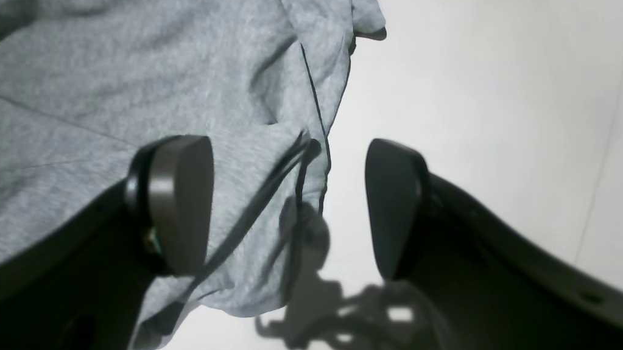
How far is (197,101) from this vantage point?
0.873 feet

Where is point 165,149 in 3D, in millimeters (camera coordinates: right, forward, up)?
(-37, 82, 7)

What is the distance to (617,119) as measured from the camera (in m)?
0.283

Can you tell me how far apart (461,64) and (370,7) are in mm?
87

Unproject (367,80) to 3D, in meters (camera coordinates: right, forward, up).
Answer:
(0.045, 0.276, 0.077)

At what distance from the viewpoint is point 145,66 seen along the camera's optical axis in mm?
265

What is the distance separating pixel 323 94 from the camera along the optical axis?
273mm

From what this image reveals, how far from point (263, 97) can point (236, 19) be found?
2.57 inches

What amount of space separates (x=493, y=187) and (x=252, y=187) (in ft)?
0.626

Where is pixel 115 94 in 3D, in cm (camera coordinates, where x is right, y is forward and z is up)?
(-16.2, 26.3, 6.7)

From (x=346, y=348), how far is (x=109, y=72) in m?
0.293

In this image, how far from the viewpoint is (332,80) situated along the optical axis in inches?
10.75

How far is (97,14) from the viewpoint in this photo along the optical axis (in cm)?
26.5

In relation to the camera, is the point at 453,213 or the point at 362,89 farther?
the point at 362,89

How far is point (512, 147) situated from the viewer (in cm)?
27.8

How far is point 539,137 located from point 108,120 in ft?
1.142

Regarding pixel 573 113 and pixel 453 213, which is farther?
pixel 573 113

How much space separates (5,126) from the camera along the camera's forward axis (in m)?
0.254

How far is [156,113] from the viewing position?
0.264 metres
